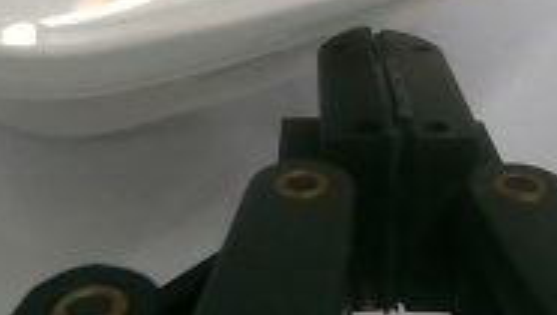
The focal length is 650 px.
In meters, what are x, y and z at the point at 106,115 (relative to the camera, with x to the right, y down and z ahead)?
(-0.033, -0.008, 0.127)

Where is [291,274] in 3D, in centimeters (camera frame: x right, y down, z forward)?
(0.1, 1.1, 6.4)

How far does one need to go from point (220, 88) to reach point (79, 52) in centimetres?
3.3

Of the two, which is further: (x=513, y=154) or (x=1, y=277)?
(x=513, y=154)

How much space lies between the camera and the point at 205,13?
0.118 m

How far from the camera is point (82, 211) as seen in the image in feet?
0.406

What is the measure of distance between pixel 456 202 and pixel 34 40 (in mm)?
71

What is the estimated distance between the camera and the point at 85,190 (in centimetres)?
12.4

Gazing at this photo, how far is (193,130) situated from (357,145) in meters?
0.056

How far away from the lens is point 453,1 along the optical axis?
0.150 metres

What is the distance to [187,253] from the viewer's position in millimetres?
127

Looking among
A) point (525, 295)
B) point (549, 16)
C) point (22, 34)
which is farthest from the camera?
point (549, 16)

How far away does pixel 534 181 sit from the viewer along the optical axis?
7.5 cm

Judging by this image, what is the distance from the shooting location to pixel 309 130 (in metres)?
0.094

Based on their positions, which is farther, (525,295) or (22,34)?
(22,34)

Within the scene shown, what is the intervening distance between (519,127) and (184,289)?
0.105 m

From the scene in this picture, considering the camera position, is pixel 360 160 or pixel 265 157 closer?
pixel 360 160

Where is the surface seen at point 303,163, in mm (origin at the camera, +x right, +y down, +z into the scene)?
(3, 1, 80)

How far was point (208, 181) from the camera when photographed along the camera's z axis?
0.427 feet

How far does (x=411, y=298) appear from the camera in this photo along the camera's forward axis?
8.6 centimetres

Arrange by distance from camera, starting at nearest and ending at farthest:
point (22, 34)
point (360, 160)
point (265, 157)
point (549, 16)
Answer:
point (360, 160)
point (22, 34)
point (265, 157)
point (549, 16)

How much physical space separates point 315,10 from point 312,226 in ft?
0.221
